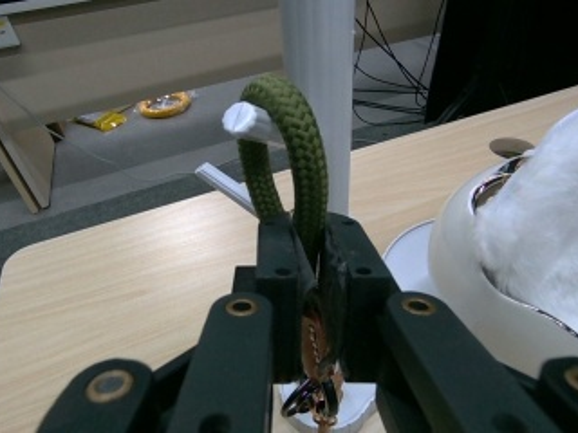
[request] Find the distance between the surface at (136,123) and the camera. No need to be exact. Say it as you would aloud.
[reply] Two hundred seven centimetres.
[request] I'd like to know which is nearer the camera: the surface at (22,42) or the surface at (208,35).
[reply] The surface at (22,42).
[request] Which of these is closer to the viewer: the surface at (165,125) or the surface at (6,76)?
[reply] The surface at (6,76).
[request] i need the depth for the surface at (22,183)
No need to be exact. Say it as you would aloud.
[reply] One hundred forty-three centimetres.
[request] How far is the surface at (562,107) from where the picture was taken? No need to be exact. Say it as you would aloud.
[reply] Fifty-four centimetres.
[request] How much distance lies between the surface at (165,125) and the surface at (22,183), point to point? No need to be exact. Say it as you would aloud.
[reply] Seventy-eight centimetres.
